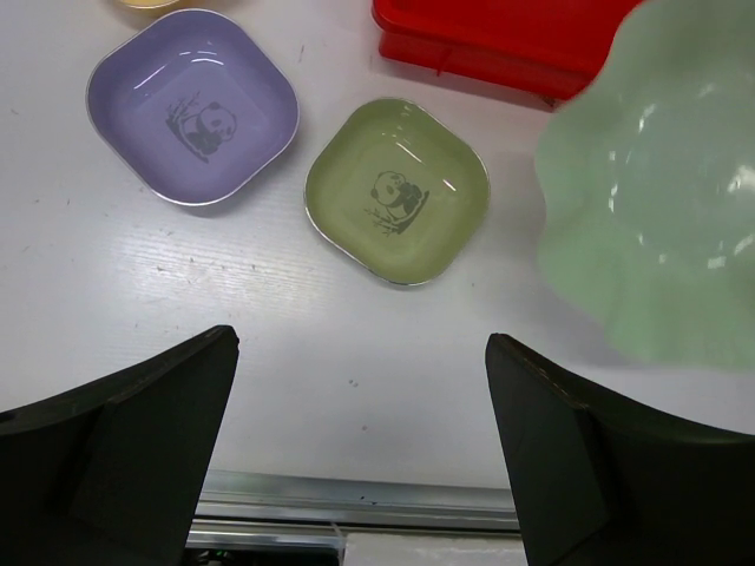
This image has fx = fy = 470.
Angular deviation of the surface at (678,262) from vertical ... 68°
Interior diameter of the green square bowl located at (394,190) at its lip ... 14.7 cm
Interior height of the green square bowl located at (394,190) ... 2.2 cm
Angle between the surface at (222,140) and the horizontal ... 0°
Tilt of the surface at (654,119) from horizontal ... 39°
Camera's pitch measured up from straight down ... 11°
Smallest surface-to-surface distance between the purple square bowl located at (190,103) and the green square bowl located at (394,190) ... 2.6 cm
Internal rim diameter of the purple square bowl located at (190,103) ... 14.3 cm
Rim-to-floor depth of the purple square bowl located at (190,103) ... 2.8 cm
